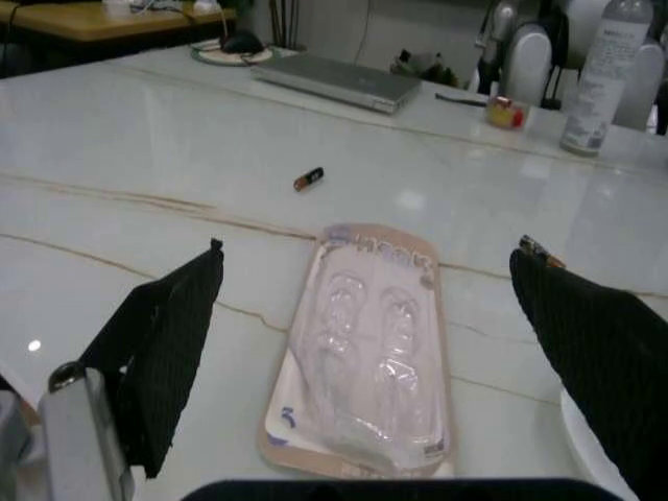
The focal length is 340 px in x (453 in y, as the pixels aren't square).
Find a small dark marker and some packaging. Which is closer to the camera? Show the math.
Small dark marker: at (309, 177), depth ≈ 37.8 cm
Packaging: at (358, 409), depth ≈ 19.2 cm
Comparison: 19.2 < 37.8
Answer: packaging
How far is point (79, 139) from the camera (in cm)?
43.1
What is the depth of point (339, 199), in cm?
36.5
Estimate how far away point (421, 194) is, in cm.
38.4
